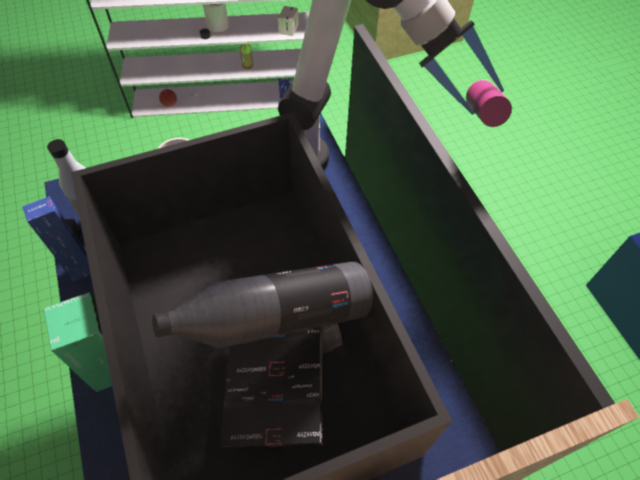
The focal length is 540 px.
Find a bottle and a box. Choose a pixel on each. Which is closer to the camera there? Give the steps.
Bottle: at (269, 305), depth ~ 72.6 cm
Box: at (58, 237), depth ~ 94.5 cm
Depths: 72.6 < 94.5
Closer: bottle
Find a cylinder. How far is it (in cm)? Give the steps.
Pixel: (488, 103)
Opposite edges: (477, 114), (500, 91)
Size in the image = sqrt((500 - 477)**2 + (114 - 91)**2) = 33 px
True size ~ 5.0 cm
Distance = focal length * true size / size in the image = 540 * 5.0 / 33 = 81.8 cm
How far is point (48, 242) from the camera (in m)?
0.942
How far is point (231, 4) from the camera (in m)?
2.825
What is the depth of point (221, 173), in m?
1.044
